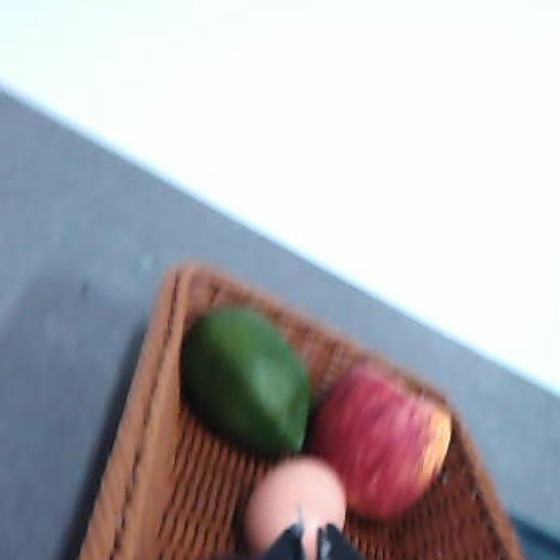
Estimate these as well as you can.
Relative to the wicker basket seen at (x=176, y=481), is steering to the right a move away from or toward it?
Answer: away from
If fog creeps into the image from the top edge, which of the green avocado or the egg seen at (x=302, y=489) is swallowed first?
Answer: the green avocado
